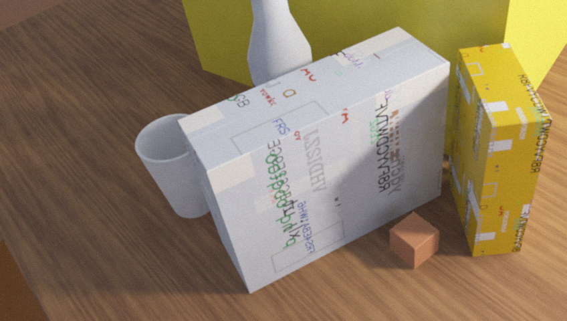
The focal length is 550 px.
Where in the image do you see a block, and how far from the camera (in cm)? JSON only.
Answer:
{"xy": [414, 239], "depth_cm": 47.6}

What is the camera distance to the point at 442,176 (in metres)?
0.561

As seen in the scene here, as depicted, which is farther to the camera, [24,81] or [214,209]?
[24,81]

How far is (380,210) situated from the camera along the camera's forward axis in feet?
1.682

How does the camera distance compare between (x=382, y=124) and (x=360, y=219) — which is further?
(x=360, y=219)

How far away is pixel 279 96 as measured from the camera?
1.429ft

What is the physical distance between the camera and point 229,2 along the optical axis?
63.8cm

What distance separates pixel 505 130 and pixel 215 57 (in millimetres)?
436

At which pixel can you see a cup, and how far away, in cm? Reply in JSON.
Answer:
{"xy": [173, 170], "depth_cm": 51.2}

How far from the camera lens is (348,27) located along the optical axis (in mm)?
551

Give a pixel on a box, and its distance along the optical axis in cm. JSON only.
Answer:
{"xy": [321, 153], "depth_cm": 43.0}

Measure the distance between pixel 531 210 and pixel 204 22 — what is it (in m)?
0.434

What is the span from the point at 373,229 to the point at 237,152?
188mm

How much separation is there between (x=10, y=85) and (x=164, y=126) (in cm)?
39.0

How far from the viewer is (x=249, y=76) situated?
2.324 feet

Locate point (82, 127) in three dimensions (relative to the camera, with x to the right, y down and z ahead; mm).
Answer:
(-259, -43, 713)

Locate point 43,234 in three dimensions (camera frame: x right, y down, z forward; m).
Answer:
(-0.256, 0.079, 0.588)

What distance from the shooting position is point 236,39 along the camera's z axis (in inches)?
26.57

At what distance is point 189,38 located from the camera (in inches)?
32.70

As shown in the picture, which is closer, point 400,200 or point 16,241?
point 400,200
